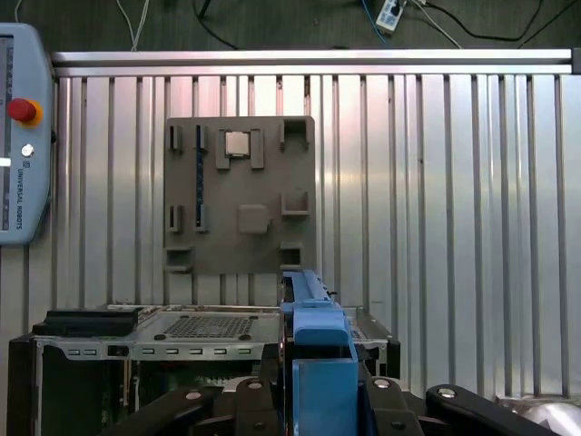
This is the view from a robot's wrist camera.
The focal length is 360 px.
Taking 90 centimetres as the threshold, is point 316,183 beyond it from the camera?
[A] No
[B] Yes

A

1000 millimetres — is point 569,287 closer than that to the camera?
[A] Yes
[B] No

A

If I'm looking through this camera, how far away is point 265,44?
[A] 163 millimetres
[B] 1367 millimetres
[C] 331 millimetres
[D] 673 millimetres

B

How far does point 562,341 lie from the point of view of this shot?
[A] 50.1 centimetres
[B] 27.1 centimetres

A

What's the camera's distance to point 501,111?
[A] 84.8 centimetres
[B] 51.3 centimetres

B

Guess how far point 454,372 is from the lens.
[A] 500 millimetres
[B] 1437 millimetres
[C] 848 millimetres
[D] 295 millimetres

A

